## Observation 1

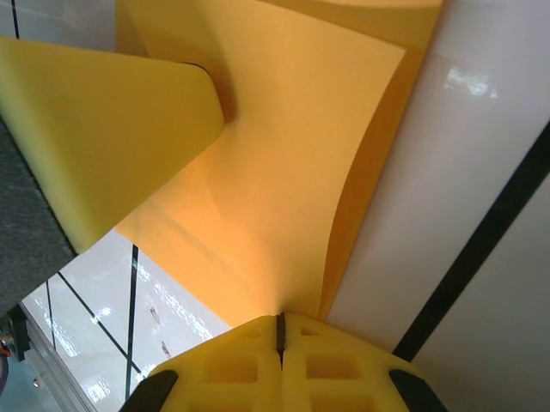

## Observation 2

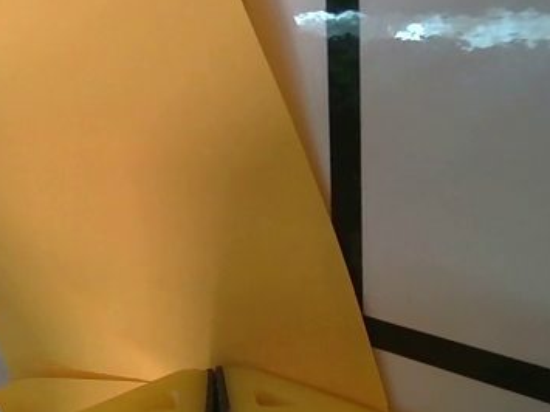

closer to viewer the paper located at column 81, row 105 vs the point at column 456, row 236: point at column 456, row 236
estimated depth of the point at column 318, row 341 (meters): 0.081
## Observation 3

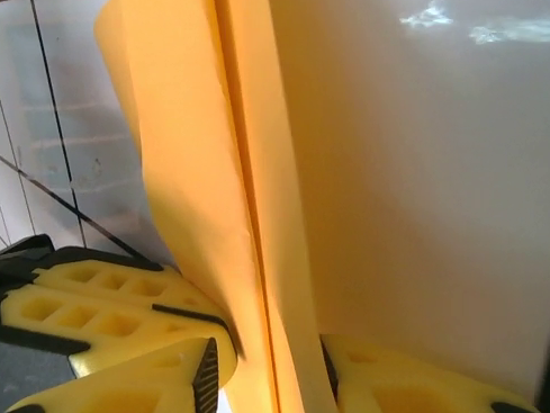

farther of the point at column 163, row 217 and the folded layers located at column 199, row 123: point at column 163, row 217
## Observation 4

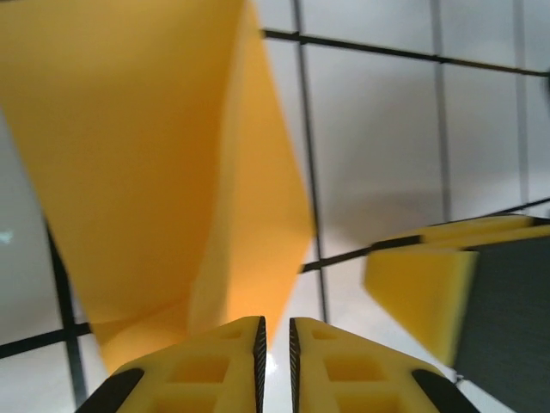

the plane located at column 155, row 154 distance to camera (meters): 0.117
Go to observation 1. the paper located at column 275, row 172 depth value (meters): 0.079
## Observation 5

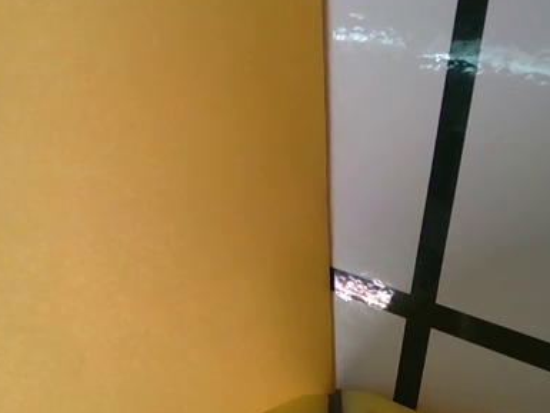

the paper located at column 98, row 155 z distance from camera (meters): 0.101
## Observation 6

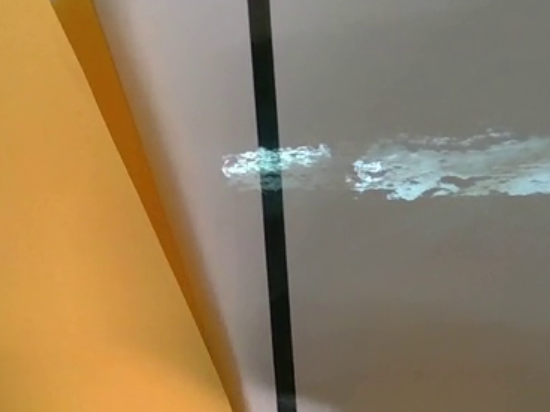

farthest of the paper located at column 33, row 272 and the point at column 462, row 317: paper located at column 33, row 272
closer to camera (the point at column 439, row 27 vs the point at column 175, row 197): point at column 439, row 27
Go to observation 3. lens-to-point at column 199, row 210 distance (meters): 0.109
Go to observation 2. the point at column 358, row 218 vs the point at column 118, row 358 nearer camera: point at column 358, row 218
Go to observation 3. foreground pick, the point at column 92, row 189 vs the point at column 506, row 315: point at column 506, row 315
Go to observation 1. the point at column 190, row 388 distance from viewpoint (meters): 0.058
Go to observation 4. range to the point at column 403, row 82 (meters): 0.183
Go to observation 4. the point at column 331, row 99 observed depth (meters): 0.157
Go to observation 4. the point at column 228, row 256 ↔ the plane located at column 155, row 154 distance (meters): 0.046
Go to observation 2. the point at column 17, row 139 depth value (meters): 0.106
